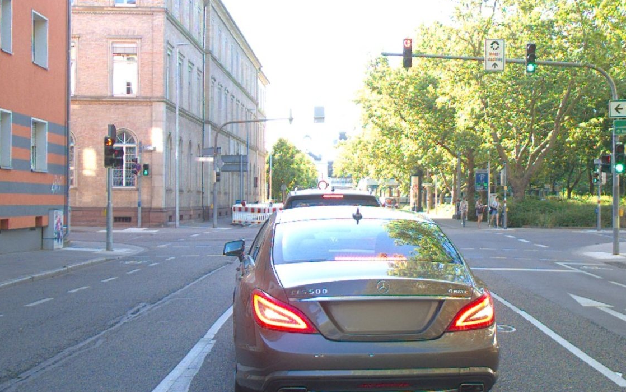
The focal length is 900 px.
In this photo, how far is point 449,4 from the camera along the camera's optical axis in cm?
4685

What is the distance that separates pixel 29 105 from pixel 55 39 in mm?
2913

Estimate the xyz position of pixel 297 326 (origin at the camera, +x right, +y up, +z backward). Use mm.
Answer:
(-97, -779, -5673)

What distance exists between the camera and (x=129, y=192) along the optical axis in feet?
147

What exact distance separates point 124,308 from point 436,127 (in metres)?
54.3

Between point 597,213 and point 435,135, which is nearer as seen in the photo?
point 597,213

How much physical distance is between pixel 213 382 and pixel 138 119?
38127 millimetres

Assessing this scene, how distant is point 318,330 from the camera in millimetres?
5634

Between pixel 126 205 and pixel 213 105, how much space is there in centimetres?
1641

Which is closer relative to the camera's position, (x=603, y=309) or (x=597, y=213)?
(x=603, y=309)

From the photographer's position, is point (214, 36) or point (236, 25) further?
point (236, 25)

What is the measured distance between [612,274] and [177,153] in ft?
94.2

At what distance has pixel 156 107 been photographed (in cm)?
4464

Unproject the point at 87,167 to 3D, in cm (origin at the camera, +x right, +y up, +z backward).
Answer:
(-1098, 133, -4475)

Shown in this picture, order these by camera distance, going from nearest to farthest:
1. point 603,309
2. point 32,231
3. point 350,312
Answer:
point 350,312 → point 603,309 → point 32,231

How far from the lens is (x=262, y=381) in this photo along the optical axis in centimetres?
558

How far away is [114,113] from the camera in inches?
1763

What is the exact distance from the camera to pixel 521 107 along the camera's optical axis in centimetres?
4742

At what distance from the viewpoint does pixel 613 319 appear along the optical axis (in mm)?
11676

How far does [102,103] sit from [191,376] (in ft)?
126

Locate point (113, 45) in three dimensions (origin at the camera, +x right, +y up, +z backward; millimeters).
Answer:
(-9723, 7015, -44828)

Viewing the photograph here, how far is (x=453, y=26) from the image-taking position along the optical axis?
55704 millimetres

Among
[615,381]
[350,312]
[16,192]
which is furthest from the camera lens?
[16,192]
